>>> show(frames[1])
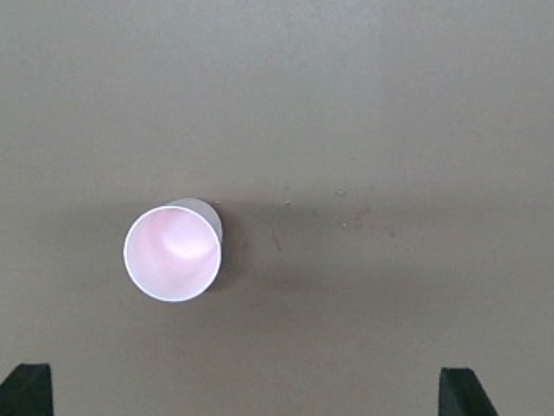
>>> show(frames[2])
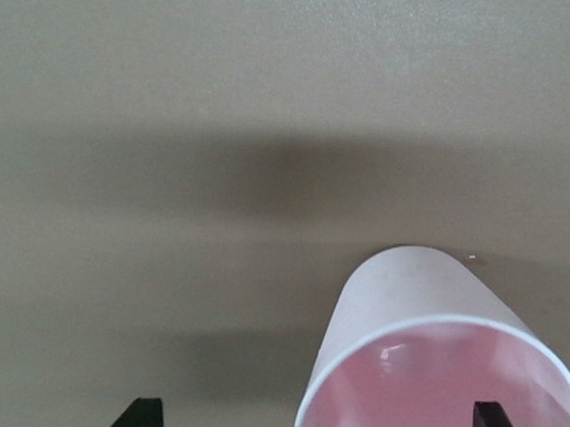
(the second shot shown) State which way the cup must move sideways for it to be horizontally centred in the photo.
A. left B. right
A.
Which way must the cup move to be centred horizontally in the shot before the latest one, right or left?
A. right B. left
A.
